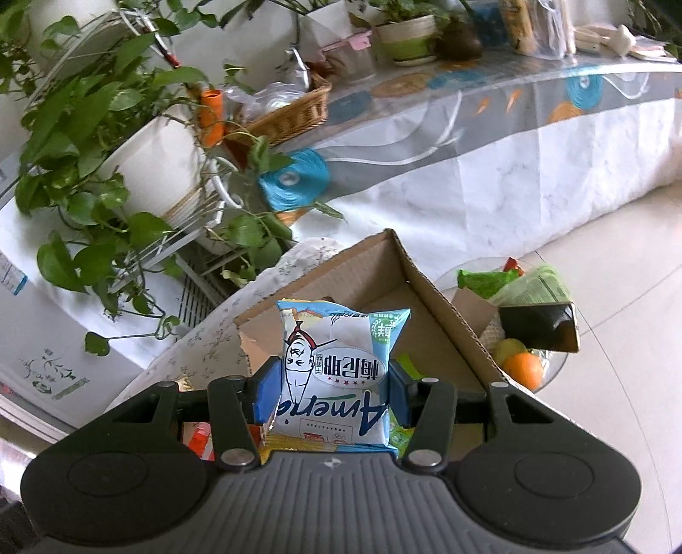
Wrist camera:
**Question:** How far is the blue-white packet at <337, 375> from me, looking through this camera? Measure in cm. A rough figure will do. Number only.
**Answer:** 13

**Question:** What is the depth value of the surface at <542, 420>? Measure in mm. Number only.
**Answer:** 63

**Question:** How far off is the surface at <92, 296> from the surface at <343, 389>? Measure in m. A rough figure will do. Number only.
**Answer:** 0.51

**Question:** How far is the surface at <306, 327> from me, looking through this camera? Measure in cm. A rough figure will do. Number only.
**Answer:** 13

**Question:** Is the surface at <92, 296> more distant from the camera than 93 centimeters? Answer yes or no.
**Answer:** no

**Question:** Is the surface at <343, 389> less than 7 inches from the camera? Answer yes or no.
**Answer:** yes

